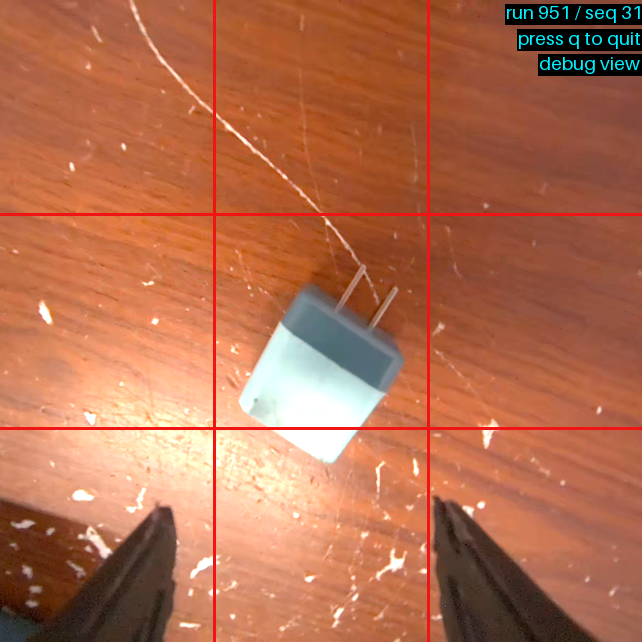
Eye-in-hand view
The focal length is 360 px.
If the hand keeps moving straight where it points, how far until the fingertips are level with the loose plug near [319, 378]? 1.4 inches.
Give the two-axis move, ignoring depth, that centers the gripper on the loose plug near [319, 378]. 0.4 inches right and 0.8 inches up.
